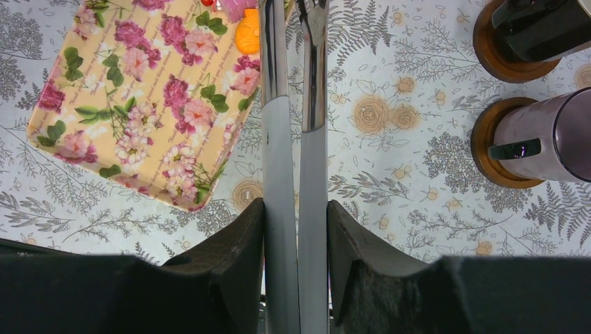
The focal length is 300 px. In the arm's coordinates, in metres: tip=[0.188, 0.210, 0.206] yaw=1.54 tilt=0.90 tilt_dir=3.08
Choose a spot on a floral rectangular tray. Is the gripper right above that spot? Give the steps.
Floral rectangular tray: pixel (148, 93)
Where the gripper would land: (296, 207)
Offset right in the picture ≈ -0.163 m
Offset up in the picture ≈ 0.111 m
Picture right, in the arm's axes = (cos(yaw), sin(yaw)) = (cos(1.54), sin(1.54)) = (0.031, 1.000)
Picture up, in the arm's axes = (-sin(yaw), cos(yaw)) = (-1.000, 0.031)
Move = offset right × picture right + offset up × picture up = -0.163 × (0.031, 1.000) + 0.111 × (-1.000, 0.031) = (-0.116, -0.160) m
New position = tip + move = (0.188, 0.210) + (-0.116, -0.160) = (0.072, 0.050) m
Distance to move = √((-0.116)² + (-0.160)²) = 0.198 m
Lined up (within 0.02 m)? 0.198 ≥ 0.02, so no
